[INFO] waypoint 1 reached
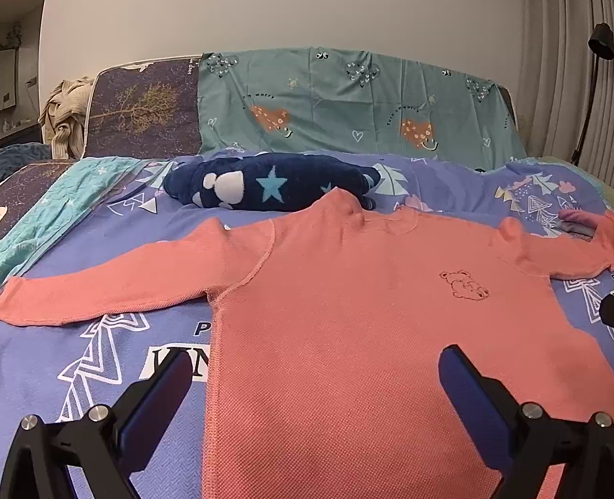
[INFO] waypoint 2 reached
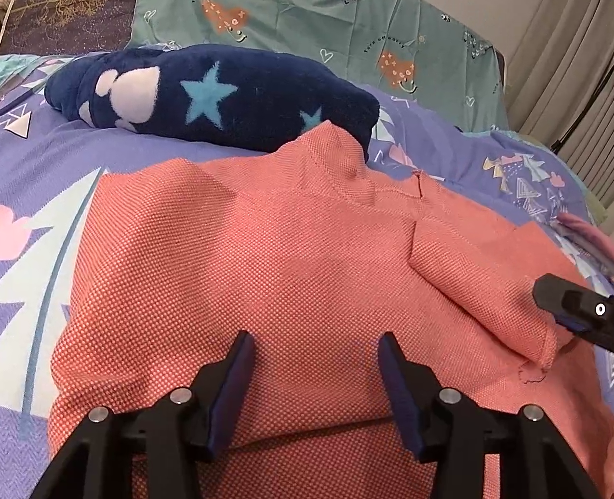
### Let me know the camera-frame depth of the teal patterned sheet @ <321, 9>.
69.2 centimetres

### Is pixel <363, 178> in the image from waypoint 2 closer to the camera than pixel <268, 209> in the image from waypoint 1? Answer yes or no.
yes

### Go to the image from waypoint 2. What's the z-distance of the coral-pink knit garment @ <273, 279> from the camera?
13.7 centimetres

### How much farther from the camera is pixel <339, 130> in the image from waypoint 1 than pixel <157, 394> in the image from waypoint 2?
97.9 centimetres

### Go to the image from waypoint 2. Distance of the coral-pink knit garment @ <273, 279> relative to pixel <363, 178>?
11.1 centimetres

